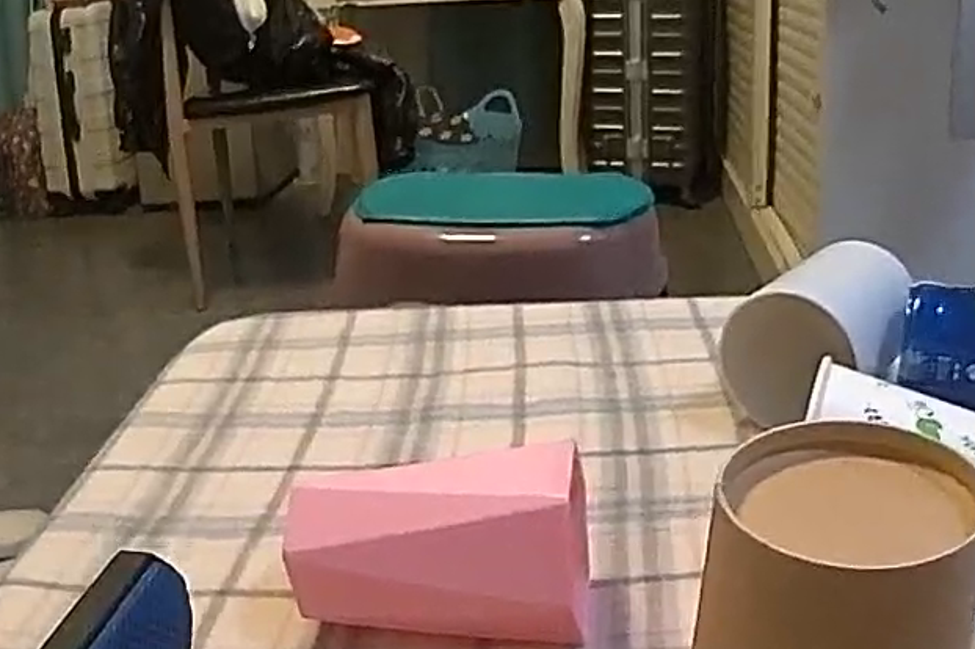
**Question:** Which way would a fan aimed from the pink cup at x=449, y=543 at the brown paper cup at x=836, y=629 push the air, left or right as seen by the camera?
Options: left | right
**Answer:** right

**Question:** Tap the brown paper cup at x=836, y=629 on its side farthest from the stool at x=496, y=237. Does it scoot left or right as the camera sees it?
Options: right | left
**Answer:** left

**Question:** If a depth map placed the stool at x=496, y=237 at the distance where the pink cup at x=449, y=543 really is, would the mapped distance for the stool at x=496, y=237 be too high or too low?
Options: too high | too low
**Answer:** too low

